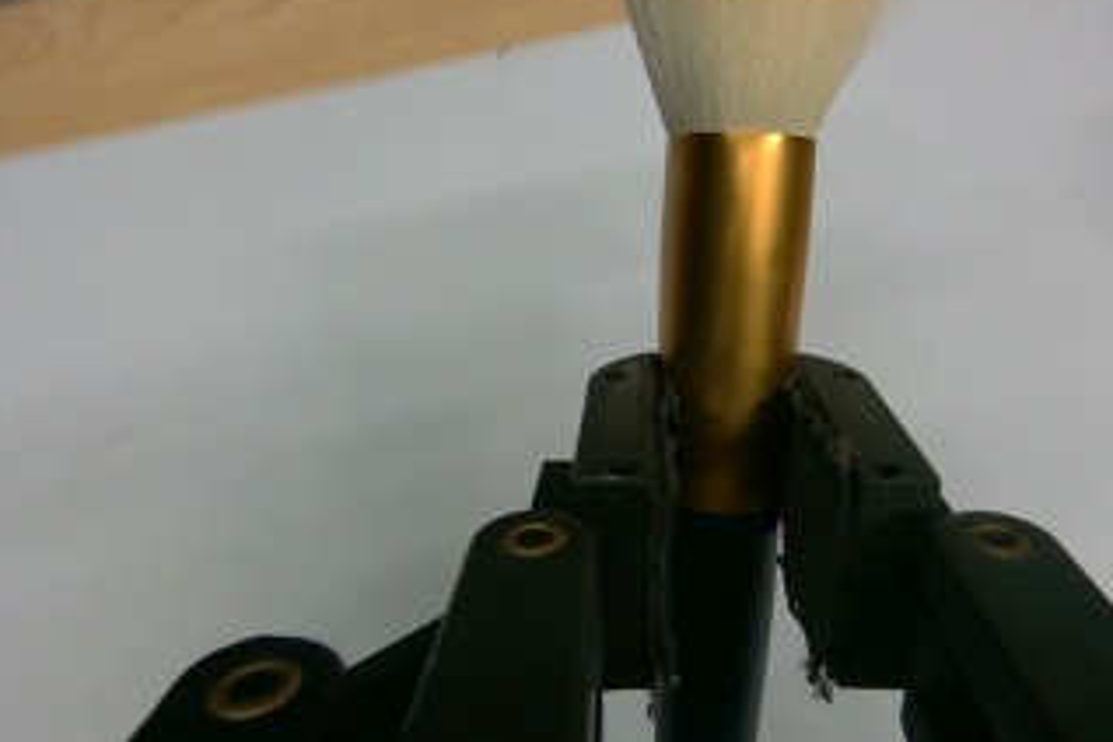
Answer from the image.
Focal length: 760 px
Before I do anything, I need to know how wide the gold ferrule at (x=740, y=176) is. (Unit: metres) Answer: 0.015 metres
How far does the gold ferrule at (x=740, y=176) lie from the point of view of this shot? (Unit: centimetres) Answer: 7.6 centimetres
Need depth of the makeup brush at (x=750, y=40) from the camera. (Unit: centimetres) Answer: 7.3 centimetres
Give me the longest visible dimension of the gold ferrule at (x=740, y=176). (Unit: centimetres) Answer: 4.2 centimetres
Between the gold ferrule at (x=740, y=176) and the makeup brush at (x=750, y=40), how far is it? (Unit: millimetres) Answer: 13 millimetres
